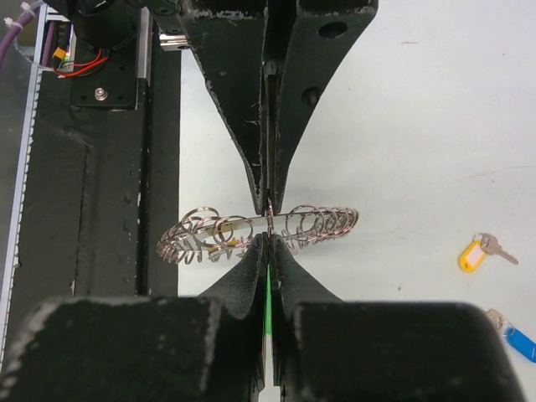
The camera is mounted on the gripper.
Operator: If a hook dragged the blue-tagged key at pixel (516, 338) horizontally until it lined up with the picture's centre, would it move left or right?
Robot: left
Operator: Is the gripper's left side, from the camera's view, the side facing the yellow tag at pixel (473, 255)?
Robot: no
